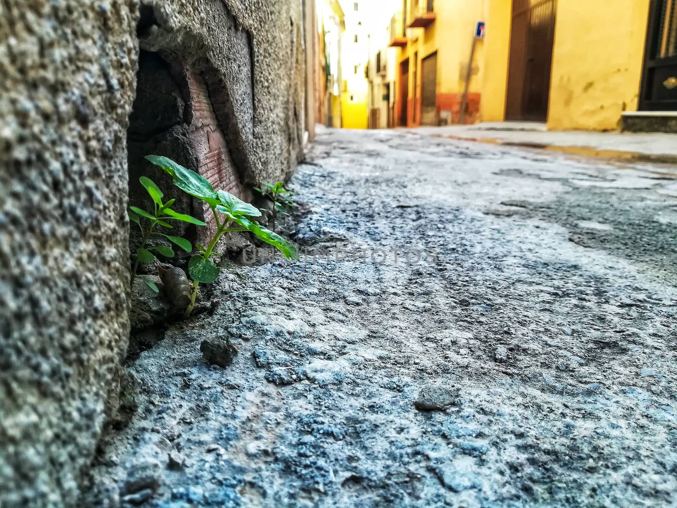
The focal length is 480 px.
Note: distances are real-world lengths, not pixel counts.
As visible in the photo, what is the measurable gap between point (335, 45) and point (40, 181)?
21811mm

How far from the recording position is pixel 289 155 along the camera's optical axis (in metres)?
2.15

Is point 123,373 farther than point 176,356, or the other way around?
point 176,356

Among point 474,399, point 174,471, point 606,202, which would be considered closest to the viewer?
point 174,471

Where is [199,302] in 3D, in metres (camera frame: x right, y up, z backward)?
(-0.26, -0.09, -0.89)

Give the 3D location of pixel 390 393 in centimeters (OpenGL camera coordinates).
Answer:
(8, -20, -70)

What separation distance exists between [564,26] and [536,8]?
194 cm

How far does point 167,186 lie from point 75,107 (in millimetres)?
488

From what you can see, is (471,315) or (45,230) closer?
(45,230)

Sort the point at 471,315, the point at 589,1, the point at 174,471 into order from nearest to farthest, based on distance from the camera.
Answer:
1. the point at 174,471
2. the point at 471,315
3. the point at 589,1

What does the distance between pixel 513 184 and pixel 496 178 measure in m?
0.18

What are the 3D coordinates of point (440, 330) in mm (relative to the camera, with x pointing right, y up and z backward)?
(190, -143, -896)

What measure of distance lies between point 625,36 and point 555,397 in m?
6.17

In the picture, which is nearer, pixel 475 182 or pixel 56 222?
pixel 56 222

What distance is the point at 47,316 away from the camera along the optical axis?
422 mm

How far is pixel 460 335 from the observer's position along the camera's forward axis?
0.88 m

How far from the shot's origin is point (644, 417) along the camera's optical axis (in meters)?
0.66

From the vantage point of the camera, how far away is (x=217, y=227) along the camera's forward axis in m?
1.08

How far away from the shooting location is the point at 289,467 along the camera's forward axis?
0.56 metres

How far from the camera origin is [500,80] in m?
9.20

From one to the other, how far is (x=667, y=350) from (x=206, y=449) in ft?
2.50

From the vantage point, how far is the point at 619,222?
1546 millimetres

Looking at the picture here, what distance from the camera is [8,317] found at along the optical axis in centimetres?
37
